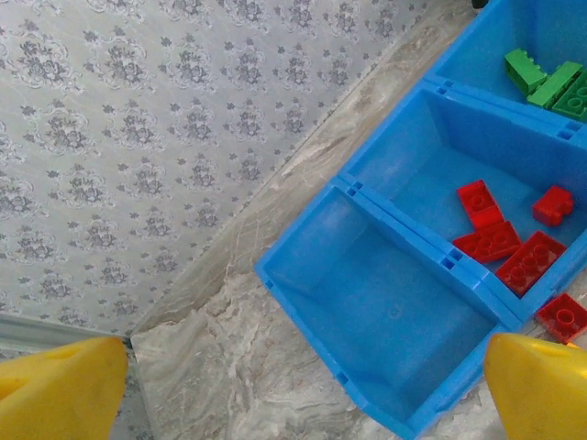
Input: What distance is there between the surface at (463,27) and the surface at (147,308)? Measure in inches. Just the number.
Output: 29.4
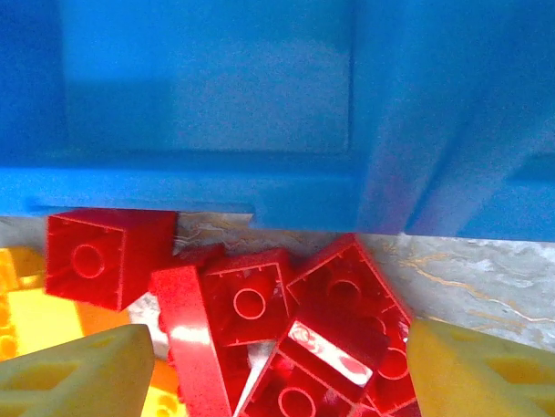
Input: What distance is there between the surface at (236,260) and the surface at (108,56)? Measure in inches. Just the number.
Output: 4.1
